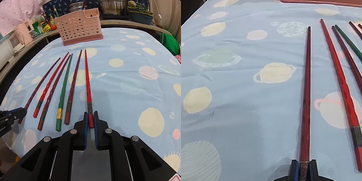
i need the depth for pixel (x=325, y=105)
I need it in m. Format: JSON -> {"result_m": 0.151}
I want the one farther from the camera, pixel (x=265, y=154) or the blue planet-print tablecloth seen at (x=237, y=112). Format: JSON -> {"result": "blue planet-print tablecloth seen at (x=237, y=112)"}
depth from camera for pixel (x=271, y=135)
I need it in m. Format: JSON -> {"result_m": 0.136}
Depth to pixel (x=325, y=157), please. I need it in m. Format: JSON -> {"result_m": 0.119}
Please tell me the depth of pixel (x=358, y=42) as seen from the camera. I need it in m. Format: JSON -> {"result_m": 0.216}
